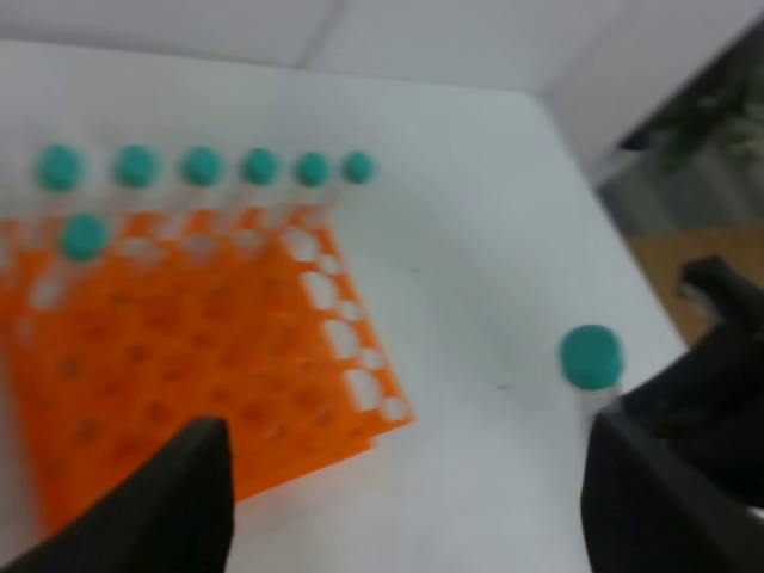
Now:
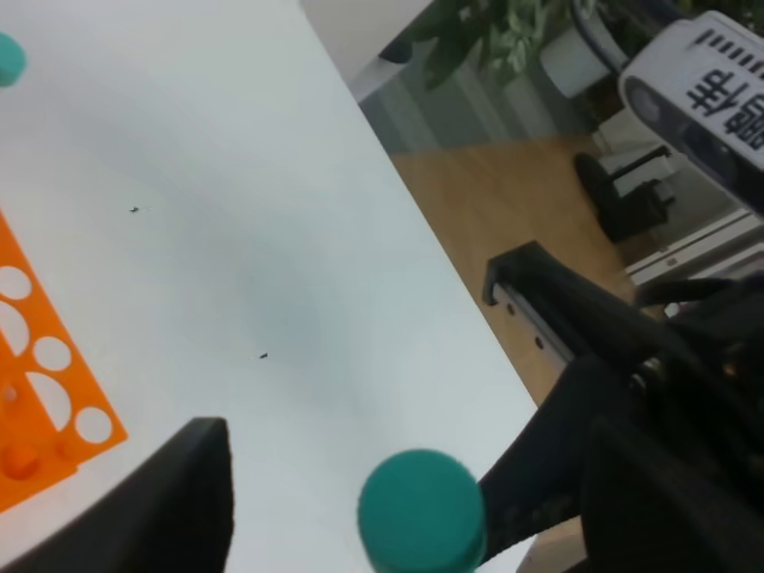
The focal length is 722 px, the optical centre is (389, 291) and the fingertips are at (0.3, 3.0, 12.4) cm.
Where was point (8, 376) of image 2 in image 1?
[342, 372]
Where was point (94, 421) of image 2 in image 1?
[395, 406]
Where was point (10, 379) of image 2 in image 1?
[342, 373]
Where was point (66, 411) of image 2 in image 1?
[379, 396]
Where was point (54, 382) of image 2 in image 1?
[372, 377]
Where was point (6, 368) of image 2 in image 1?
[341, 366]
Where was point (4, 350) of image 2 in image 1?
[340, 354]
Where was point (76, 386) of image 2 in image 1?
[386, 381]
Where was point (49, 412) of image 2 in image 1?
[362, 401]
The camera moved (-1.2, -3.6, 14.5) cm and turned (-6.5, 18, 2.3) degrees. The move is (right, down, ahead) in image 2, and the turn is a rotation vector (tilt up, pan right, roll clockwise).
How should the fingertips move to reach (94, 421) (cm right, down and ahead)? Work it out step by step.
Same point in image 1: (395, 406)
Lens distortion: small
Without the rotation = (395, 406) rotated by (6.5, -18, -2.3) degrees = (165, 330)
Disparity in y = 330 - 421 = -91 px
Pixels from centre = 330 - 291 = 39 px
Depth = (focal length * move down - pixels from centre * move ahead) / disparity = (722 * (-3.6) - 39 * 14.5) / (-91) = (-2599.2 - 565.5) / (-91) = -3164.7 / (-91) = 34.8 cm
Right of the camera: about -14.0 cm
Down from the camera: about 6.2 cm
Offset = (right, down, depth) - fingertips = (-14.0, 6.2, 34.8) - (0.3, 3.0, 12.4) = (-14.3, 3.2, 22.4) cm
Would the fingertips close on that exact spot? no
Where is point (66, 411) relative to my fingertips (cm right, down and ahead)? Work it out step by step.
Same point in image 1: (379, 396)
Lens distortion: small
Without the rotation = (379, 396) rotated by (6.5, -18, -2.3) degrees = (147, 321)
Disparity in y = 321 - 411 = -90 px
Pixels from centre = 321 - 291 = 30 px
Depth = (focal length * move down - pixels from centre * move ahead) / disparity = (722 * (-3.6) - 30 * 14.5) / (-90) = (-2599.2 - 435) / (-90) = -3034.2 / (-90) = 33.7 cm
Right of the camera: about -14.9 cm
Down from the camera: about 5.5 cm
Offset = (right, down, depth) - fingertips = (-14.9, 5.5, 33.7) - (0.3, 3.0, 12.4) = (-15.2, 2.5, 21.3) cm
Would the fingertips close on that exact spot? no
